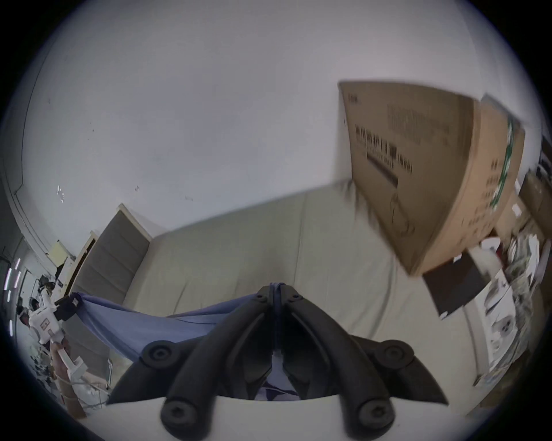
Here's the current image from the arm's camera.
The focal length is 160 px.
From the camera, how far is the spot at pixel 331,272 in cm? Just the number. -> 48.8
What's the distance to the spot at pixel 164,100 from the camera position in cm? Just the number. -> 49.8
So how far away from us is the spot at pixel 325,276 in this picture in cm? Just the number. -> 48.6
How much farther off is the spot at pixel 187,234 than the spot at pixel 251,226 in cm? Just the number. -> 13.3
